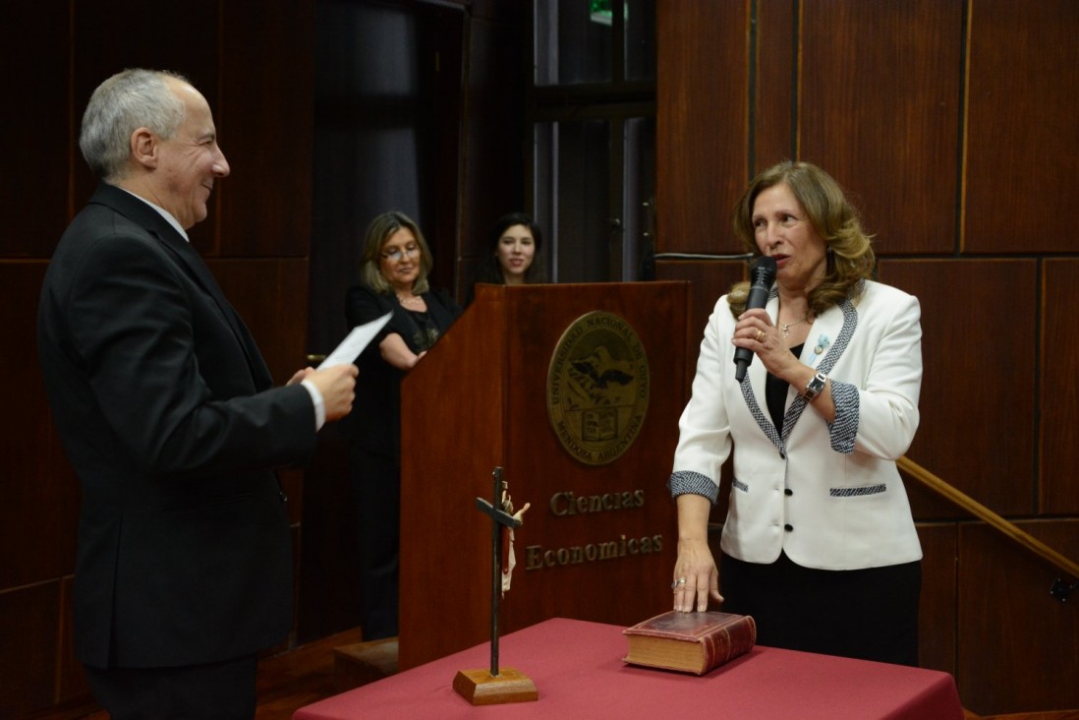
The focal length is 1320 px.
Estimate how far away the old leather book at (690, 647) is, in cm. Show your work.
Edges: (627, 642), (755, 642)
True size: about 19.9 cm
Size in the image = 755 - 627 = 128 px
Depth = focal length * true size / size in the image = 1320 * 19.9 / 128 = 205.2 cm
